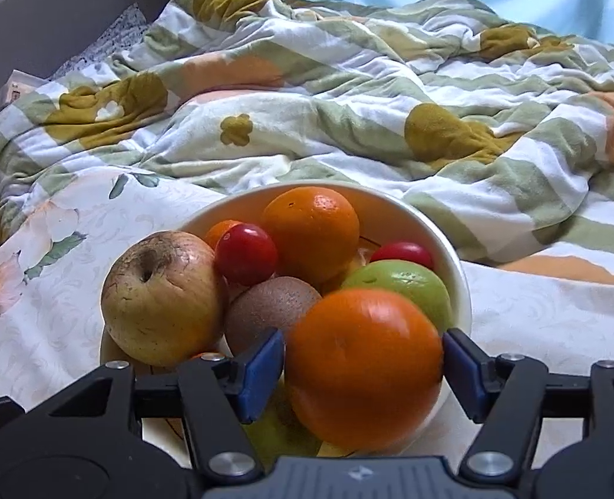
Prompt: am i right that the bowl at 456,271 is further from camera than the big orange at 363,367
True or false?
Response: true

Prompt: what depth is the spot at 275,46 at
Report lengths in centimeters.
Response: 83.0 cm

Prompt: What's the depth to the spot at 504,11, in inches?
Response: 44.0 in

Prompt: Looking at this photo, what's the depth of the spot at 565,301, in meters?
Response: 0.233 m

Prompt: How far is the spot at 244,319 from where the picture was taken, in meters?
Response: 0.204 m

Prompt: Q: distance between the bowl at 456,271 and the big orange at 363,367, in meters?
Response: 0.113 m

